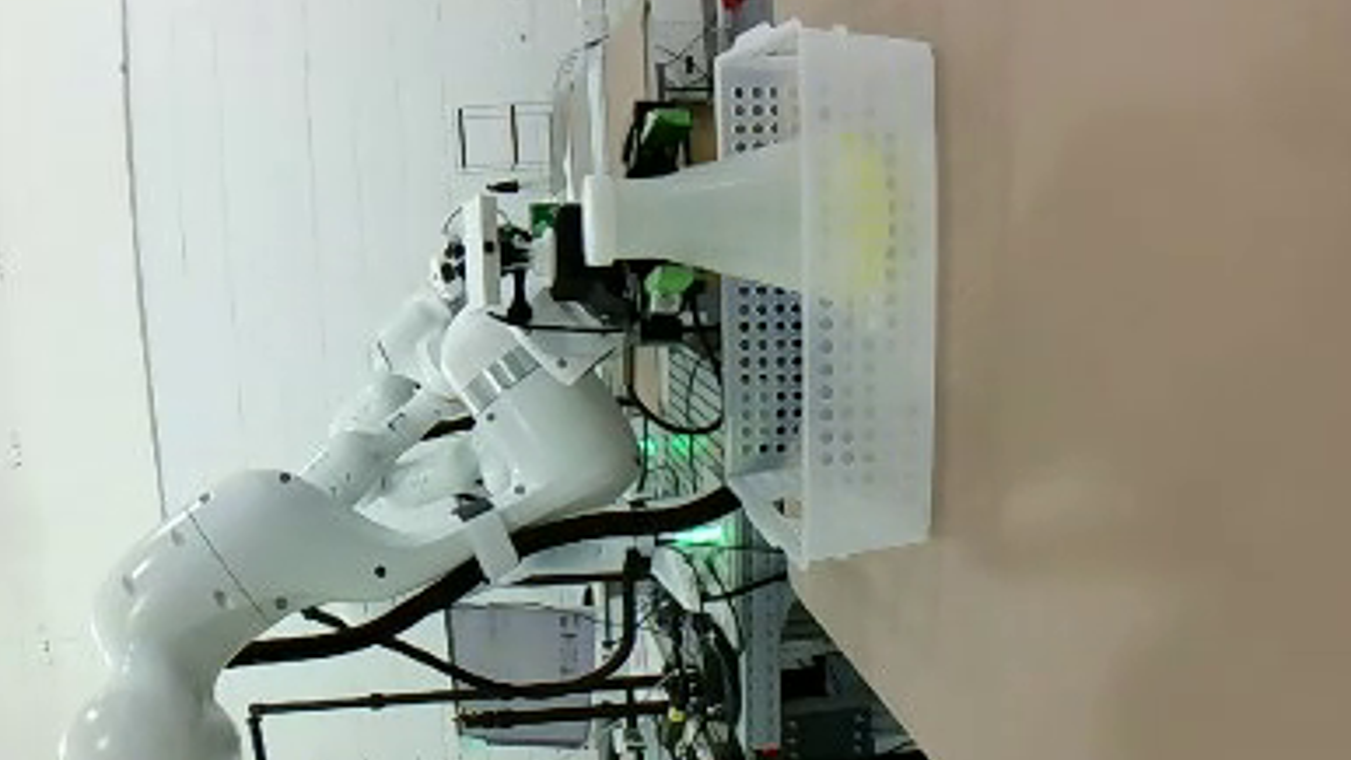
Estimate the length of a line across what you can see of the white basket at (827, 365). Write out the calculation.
Actual size ≈ 27.7 cm
Opposite edges: (825, 32), (836, 554)
Size in the image = √((836 − 825)² + (554 − 32)²) = 522 px
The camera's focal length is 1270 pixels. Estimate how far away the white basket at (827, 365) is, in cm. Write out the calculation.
Distance = focal length × actual size / size in the image = 1270 × 27.7 / 522 = 67.4 cm
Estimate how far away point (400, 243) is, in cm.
417.5
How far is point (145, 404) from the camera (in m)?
4.159
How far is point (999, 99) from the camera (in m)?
0.533
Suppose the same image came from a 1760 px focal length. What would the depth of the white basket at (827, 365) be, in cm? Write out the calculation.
Distance = focal length × actual size / size in the image = 1760 × 27.7 / 522 = 93.4 cm
